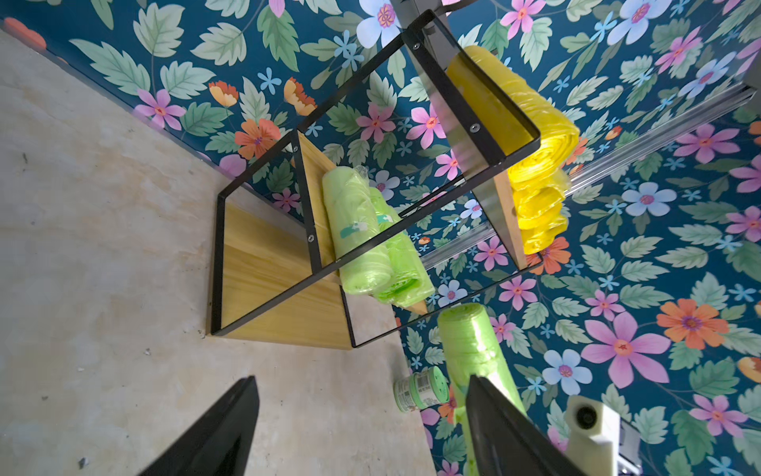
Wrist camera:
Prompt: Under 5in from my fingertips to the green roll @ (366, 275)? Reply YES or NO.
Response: NO

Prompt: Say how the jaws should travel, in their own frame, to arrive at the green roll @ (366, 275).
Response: 0.1in to the left, 2.1in down, 5.8in forward

